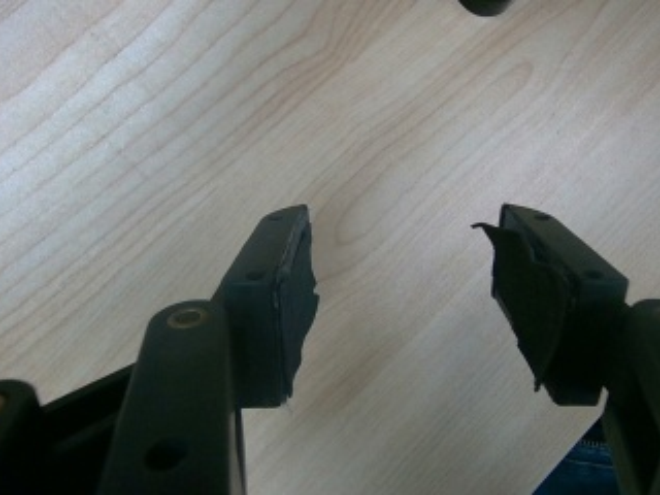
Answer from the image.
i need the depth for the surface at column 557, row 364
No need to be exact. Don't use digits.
eight centimetres

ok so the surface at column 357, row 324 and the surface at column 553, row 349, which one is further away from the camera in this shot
the surface at column 357, row 324

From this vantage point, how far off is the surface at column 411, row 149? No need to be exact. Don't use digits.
seventeen centimetres

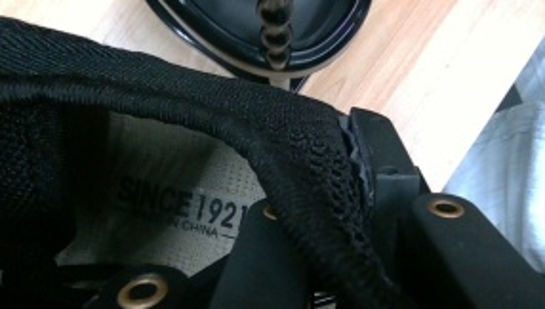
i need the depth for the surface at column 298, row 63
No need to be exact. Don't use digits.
twenty-five centimetres

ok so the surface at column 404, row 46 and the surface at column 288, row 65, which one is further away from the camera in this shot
the surface at column 404, row 46

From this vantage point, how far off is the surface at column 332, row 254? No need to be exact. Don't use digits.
seven centimetres

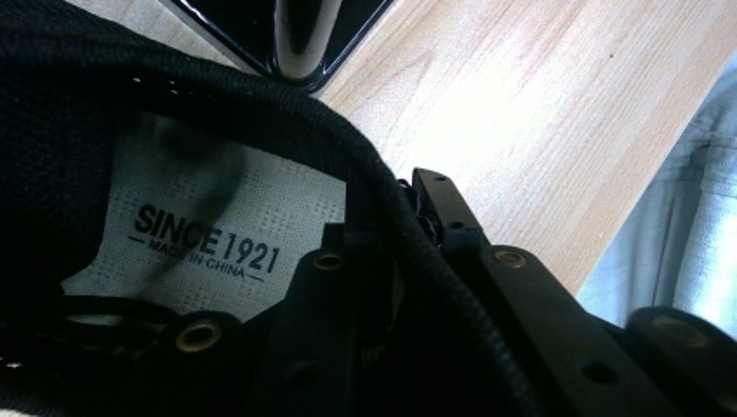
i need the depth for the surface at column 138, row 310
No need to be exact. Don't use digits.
twelve centimetres

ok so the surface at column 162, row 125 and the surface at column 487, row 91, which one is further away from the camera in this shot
the surface at column 487, row 91

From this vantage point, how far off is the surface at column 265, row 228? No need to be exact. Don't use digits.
thirteen centimetres

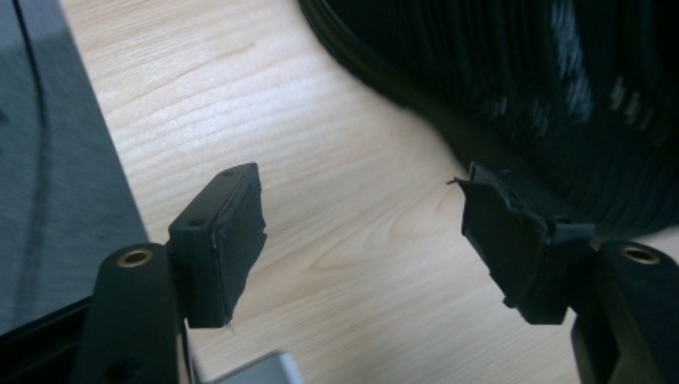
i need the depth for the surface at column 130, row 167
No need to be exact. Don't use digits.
eighteen centimetres

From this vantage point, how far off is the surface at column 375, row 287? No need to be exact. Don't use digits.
nineteen centimetres

